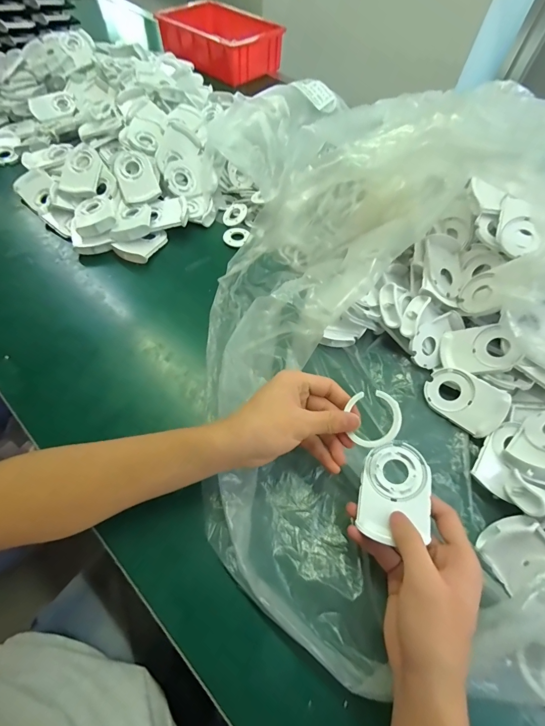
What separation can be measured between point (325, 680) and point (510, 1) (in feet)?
4.566

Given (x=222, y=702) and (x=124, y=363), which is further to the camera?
(x=124, y=363)

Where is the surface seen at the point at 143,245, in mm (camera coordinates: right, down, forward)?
(-196, -179, 516)

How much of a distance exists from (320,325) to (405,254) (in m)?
0.196

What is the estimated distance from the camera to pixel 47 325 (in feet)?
1.413

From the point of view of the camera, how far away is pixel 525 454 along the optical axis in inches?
13.60

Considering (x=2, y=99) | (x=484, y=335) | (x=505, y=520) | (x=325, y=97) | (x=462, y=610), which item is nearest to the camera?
(x=462, y=610)

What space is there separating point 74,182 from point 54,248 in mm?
119

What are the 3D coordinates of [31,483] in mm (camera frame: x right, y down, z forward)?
(-189, 95, 269)

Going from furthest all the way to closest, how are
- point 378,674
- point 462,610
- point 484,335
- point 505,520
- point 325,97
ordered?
point 325,97, point 484,335, point 505,520, point 378,674, point 462,610

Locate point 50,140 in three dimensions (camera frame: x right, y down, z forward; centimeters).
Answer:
(-41.1, -41.2, 62.8)

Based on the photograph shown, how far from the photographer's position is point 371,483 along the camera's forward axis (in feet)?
0.991

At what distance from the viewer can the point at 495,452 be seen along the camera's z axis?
36.1 cm

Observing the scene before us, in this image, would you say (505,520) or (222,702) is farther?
(505,520)

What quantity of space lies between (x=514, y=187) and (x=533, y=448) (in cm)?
25.8

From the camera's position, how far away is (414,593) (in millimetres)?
237

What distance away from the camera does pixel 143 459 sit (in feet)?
0.927

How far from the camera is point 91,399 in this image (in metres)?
0.389

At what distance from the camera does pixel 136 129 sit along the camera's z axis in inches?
22.71

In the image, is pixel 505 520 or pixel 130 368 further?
pixel 130 368

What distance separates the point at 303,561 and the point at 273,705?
0.324 ft

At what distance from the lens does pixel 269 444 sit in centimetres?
28.4

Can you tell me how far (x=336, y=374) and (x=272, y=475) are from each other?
147 mm
